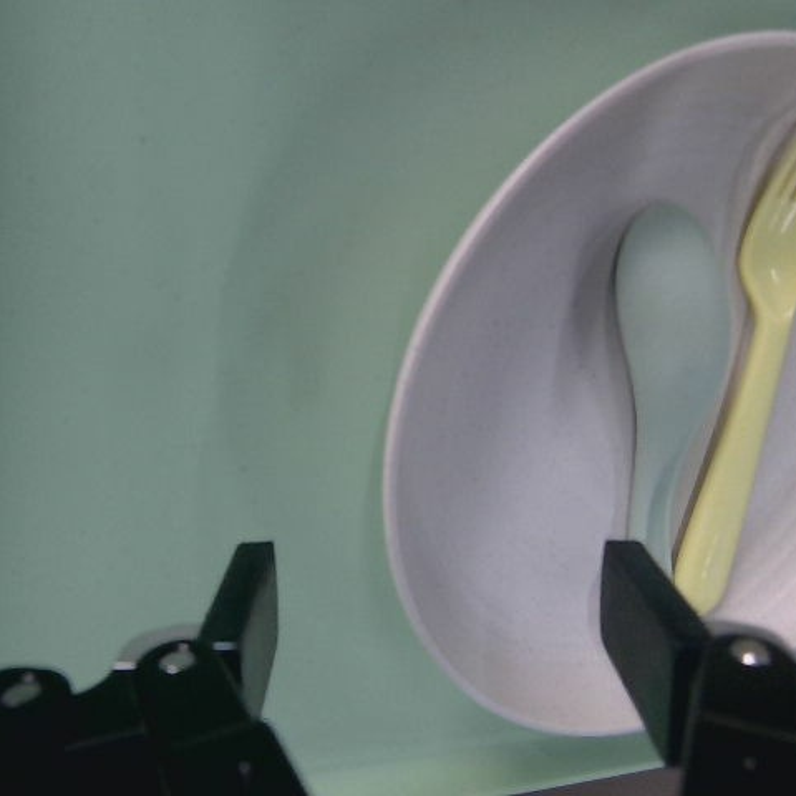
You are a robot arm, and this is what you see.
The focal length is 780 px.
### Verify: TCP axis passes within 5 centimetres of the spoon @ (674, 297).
No.

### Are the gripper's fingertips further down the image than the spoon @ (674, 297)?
Yes.

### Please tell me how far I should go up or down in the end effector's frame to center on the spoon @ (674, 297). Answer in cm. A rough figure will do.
Up by 5 centimetres.

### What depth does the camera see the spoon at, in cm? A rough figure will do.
21 centimetres.

